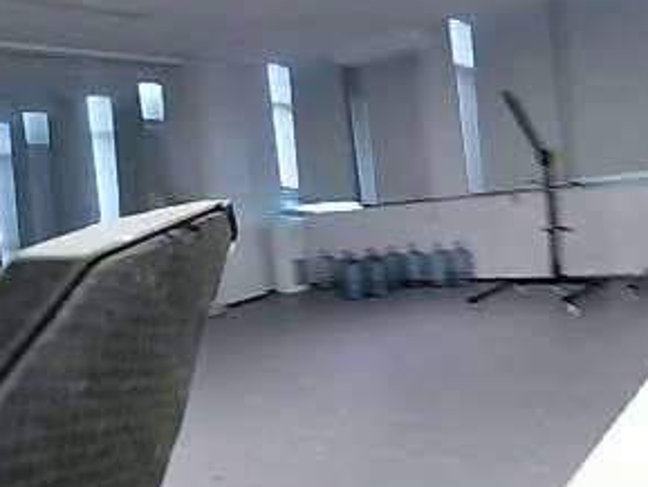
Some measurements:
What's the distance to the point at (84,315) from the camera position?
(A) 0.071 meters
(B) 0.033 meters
(A)

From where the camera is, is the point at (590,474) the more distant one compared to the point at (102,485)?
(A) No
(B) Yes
(B)

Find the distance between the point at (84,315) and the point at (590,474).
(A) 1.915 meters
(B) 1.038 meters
(B)

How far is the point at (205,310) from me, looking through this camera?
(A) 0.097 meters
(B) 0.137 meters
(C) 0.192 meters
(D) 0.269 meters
(A)

